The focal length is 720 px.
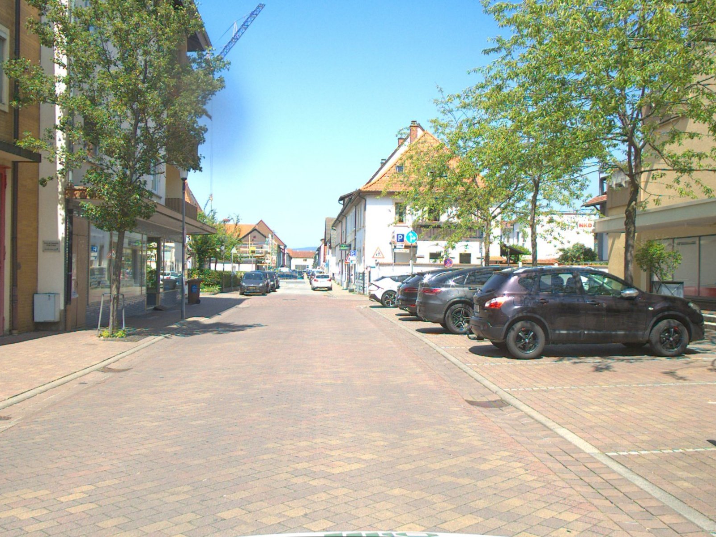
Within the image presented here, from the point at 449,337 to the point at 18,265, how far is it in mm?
9799

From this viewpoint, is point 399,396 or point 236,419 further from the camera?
point 399,396

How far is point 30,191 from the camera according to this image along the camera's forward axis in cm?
1642

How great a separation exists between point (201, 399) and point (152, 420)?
4.08ft

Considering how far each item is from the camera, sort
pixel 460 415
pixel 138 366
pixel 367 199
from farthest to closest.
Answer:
1. pixel 367 199
2. pixel 138 366
3. pixel 460 415

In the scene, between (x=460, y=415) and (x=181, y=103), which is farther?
(x=181, y=103)

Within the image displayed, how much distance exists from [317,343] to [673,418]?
8710 millimetres

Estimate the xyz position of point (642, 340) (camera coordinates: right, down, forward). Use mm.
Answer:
(5251, 1267, 13479)

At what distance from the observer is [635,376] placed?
35.4ft

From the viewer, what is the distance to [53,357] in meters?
12.5

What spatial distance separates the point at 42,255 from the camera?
16892mm

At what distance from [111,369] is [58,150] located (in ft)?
18.8

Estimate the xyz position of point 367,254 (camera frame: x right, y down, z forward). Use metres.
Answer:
(0.64, -0.92, 49.00)

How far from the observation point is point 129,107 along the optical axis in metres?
16.3

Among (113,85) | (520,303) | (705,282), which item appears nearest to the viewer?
(520,303)

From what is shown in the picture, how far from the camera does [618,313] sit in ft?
41.9

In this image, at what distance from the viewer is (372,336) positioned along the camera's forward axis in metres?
17.3

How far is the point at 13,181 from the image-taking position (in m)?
15.6

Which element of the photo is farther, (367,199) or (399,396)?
(367,199)

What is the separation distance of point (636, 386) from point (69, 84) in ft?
42.2

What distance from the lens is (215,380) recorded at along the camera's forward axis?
1017cm

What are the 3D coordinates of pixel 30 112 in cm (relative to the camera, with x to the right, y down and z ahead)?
(-746, -339, 1631)

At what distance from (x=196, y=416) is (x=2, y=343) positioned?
8.55m
